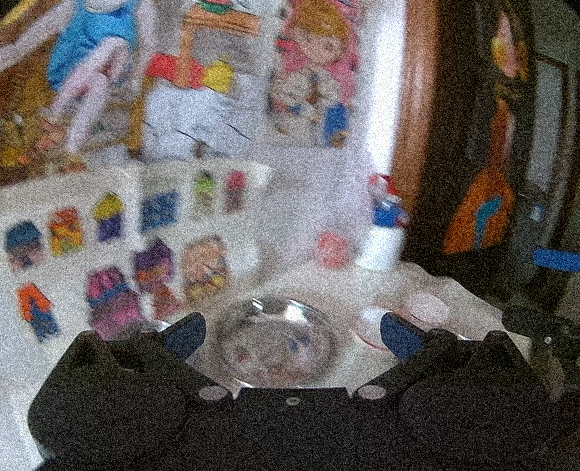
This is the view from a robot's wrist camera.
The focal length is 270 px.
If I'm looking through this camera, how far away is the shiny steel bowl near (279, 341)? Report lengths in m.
0.349 meters.
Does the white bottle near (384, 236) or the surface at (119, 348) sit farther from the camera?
The white bottle near (384, 236).
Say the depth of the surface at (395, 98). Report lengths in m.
0.520 meters.
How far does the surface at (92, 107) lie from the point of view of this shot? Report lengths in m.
0.182 meters.
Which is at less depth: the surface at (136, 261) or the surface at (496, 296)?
The surface at (136, 261).
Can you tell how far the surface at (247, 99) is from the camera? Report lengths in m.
0.319 meters.
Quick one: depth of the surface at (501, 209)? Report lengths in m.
0.952 meters.
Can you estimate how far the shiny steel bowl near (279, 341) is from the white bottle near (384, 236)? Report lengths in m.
0.300 meters.
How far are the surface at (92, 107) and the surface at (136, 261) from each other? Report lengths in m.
0.184 meters.
